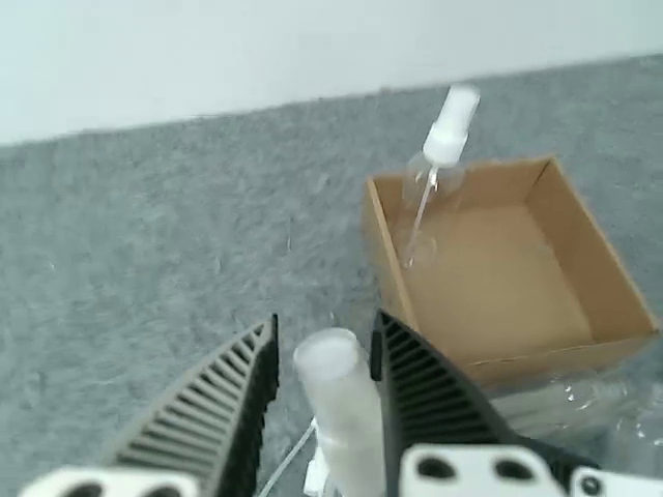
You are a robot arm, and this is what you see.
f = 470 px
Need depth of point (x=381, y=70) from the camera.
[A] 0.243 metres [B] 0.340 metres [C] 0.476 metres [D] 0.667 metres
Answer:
[C] 0.476 metres
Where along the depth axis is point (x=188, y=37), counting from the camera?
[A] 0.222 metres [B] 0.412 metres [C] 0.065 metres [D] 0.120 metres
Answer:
[B] 0.412 metres
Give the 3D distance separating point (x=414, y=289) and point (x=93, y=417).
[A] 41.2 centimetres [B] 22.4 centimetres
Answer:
[B] 22.4 centimetres
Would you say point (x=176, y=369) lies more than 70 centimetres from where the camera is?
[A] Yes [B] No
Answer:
[B] No
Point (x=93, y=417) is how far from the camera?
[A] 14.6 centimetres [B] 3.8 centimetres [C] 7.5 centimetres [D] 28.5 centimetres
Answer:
[D] 28.5 centimetres
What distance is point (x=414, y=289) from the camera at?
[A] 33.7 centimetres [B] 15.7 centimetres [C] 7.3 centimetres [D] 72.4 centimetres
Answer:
[A] 33.7 centimetres
